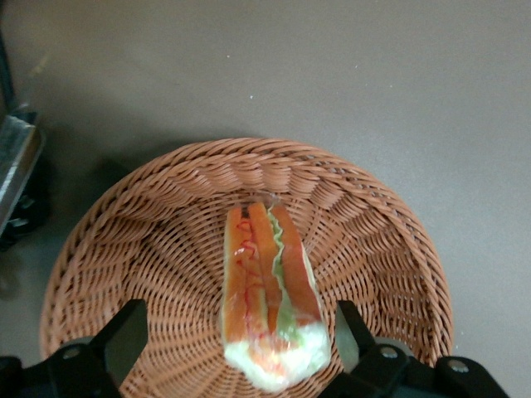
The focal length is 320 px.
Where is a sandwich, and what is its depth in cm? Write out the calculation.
Position in the image: (267, 298)
Opposite edges: (221, 308), (315, 284)
Span in the image = √((315 - 221)² + (308 - 284)²) = 97 px
Real span ≈ 5.1 cm
Depth = focal length · real span / span in the image = 320 · 5.1 / 97 = 16.8 cm
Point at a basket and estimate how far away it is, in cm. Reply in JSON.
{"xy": [373, 240], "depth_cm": 25.0}
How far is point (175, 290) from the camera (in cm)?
26.6
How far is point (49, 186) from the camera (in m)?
0.26
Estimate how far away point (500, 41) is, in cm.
26.6
